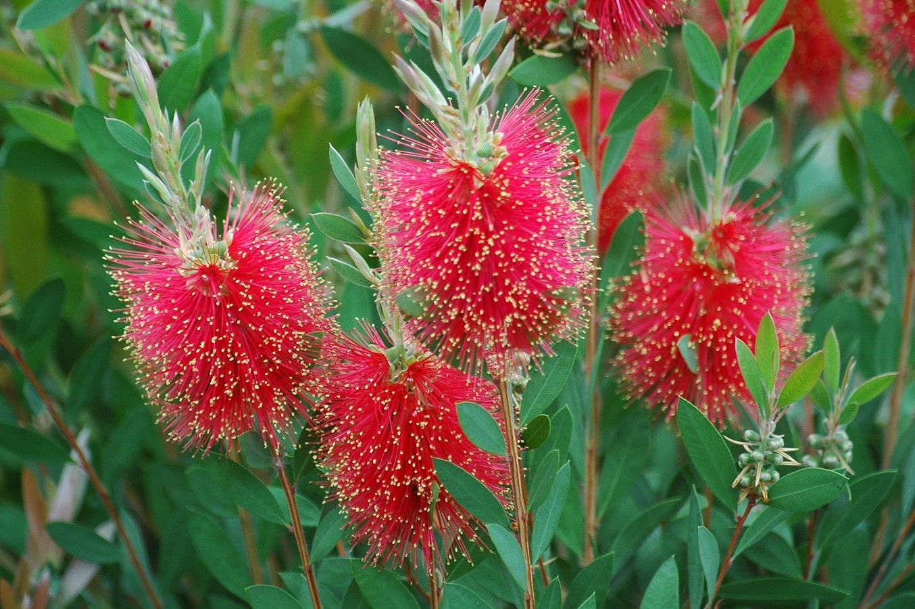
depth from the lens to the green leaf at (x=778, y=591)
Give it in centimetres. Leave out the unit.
43.8
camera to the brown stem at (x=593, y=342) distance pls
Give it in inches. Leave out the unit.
18.8
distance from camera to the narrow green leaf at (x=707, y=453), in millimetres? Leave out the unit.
416
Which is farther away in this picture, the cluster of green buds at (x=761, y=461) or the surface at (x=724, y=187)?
surface at (x=724, y=187)
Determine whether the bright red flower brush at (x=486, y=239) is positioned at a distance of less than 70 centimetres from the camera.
yes
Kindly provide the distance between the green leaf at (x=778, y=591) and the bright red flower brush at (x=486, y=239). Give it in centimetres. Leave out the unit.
16.4
